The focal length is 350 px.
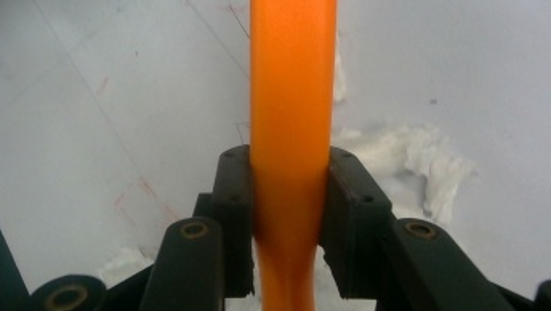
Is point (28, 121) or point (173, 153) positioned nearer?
point (173, 153)

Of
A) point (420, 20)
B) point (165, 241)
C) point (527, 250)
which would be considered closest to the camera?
point (165, 241)

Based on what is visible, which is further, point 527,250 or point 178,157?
point 178,157

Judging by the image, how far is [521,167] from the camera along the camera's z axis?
0.590 ft

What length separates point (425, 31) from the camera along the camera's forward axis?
0.20 m

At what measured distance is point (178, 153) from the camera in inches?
8.36

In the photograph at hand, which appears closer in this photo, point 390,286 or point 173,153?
point 390,286

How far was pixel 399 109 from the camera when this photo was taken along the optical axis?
0.638 feet

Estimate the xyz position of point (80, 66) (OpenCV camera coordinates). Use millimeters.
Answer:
(-137, -63, 236)

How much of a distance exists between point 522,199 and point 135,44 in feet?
0.80

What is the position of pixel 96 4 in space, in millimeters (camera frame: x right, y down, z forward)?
(-129, -109, 242)

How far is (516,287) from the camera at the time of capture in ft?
0.56

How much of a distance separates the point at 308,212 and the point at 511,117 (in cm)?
14.7

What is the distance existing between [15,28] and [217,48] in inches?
6.54

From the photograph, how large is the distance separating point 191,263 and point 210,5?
204 mm

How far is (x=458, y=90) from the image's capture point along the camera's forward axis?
191 millimetres

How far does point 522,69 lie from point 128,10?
24.2 centimetres

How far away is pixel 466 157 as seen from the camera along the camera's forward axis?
18.5cm

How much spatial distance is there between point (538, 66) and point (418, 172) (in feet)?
0.27

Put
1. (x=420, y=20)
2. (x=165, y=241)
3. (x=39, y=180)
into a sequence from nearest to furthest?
(x=165, y=241) → (x=420, y=20) → (x=39, y=180)

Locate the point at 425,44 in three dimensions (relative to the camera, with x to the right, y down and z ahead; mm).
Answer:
(83, -62, 198)

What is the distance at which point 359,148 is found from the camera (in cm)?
19.5

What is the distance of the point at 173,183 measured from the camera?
0.688 ft
